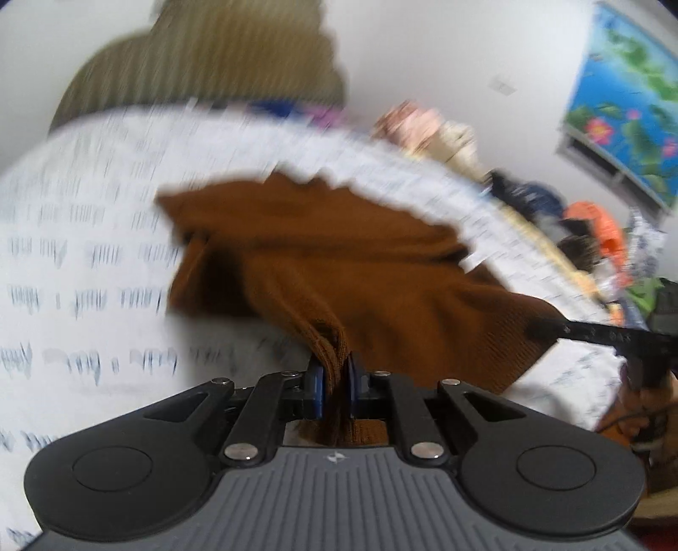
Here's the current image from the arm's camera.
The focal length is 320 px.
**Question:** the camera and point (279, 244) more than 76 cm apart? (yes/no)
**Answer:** No

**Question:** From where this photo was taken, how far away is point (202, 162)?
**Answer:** 48 cm

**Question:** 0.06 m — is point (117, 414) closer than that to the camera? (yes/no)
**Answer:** No

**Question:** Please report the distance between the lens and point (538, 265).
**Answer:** 57 cm

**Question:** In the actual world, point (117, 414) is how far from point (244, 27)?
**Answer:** 160 cm

